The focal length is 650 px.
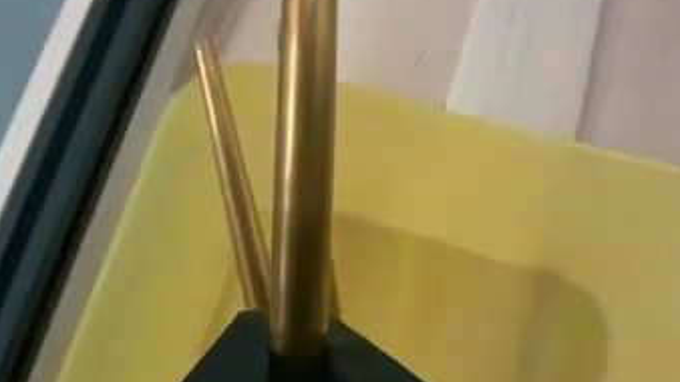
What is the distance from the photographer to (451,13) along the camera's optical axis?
0.721 feet

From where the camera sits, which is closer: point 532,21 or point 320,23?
point 320,23

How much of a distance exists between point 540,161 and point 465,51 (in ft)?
0.266

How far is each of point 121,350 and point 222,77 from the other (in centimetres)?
8.7

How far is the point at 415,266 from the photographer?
194 millimetres

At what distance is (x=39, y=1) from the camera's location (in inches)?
47.38

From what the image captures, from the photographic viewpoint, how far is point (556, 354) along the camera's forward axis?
18.7 centimetres

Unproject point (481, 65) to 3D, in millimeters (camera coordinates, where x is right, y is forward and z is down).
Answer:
(42, 214, -38)

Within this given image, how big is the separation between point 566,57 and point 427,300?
0.087 m

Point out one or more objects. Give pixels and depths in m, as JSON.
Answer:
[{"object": "yellow tray", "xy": [624, 300], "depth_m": 0.191}, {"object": "gold spoon", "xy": [306, 79], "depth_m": 0.083}]

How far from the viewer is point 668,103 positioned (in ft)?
0.686

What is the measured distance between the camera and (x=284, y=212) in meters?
0.085

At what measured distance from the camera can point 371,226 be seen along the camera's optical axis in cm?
19.8

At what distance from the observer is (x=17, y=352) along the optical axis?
0.179 meters

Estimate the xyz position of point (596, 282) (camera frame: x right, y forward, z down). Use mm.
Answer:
(69, 192, 26)

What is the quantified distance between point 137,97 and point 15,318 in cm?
8.1

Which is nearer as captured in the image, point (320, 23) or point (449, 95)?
point (320, 23)

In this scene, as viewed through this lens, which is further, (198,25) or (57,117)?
(198,25)
